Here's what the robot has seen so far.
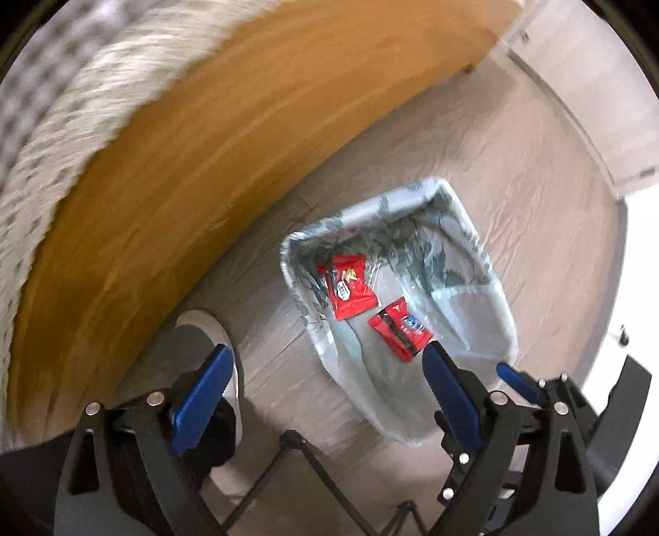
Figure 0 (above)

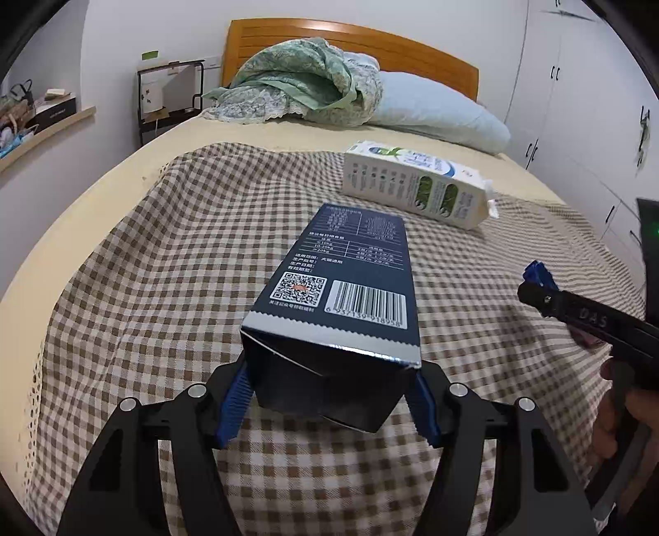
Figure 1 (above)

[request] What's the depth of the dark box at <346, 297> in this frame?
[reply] Its depth is about 102 millimetres.
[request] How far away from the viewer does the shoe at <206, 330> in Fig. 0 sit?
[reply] It's roughly 339 millimetres from the lens.
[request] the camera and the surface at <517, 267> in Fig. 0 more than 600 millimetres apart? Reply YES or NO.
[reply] NO
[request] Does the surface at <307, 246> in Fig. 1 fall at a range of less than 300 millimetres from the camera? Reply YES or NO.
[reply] YES
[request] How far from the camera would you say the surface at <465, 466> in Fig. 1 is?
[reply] About 42 millimetres from the camera.
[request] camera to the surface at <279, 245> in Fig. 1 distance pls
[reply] About 222 millimetres from the camera.
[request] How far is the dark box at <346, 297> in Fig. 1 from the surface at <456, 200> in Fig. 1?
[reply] approx 260 millimetres
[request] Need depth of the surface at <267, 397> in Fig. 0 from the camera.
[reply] About 366 millimetres.
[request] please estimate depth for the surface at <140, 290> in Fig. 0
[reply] 199 millimetres, roughly.
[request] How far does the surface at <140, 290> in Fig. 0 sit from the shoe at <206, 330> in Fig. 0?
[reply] I get 155 millimetres.
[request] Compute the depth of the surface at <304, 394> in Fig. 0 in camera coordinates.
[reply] I'd estimate 368 millimetres.
